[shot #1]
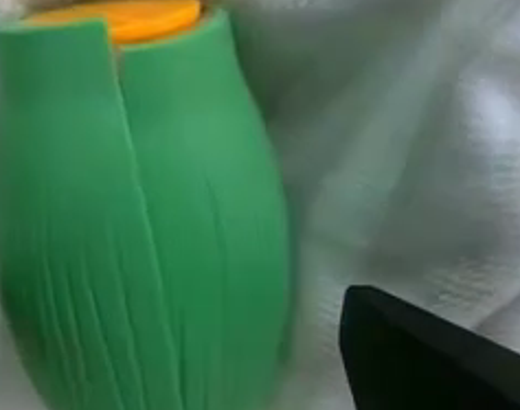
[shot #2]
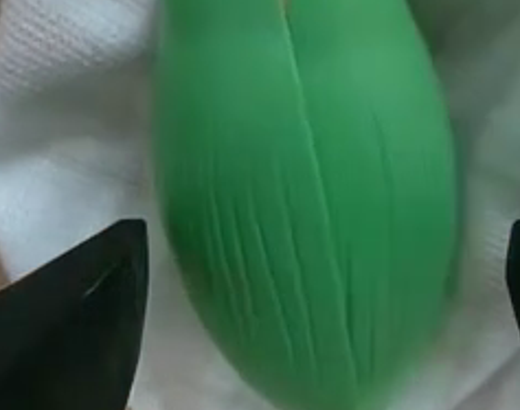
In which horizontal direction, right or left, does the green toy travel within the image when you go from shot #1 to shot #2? right
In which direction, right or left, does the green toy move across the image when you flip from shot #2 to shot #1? left
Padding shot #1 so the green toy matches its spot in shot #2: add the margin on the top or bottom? bottom
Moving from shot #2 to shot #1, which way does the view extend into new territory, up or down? up
